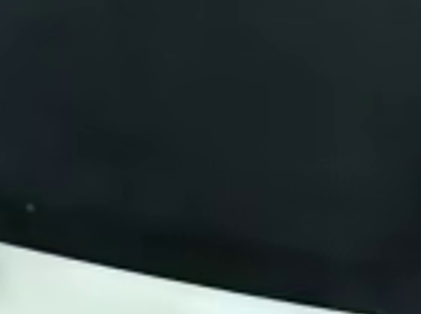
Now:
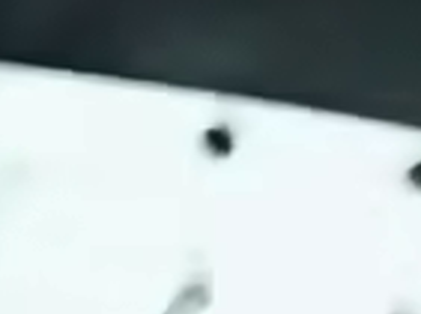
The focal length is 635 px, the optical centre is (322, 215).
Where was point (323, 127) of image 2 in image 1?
[108, 295]
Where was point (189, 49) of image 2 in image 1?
out of view
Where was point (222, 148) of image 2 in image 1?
out of view
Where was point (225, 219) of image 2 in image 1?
out of view
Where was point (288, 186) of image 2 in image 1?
out of view
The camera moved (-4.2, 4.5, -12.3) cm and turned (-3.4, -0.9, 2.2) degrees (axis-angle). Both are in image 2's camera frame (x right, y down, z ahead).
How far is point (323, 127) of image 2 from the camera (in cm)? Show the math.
In image 1: (108, 295)
Lens distortion: too large to triangulate
Depth: about 24.8 cm
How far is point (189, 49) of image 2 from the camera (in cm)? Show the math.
In image 1: out of view, so can't triangulate
Depth: about 25.2 cm
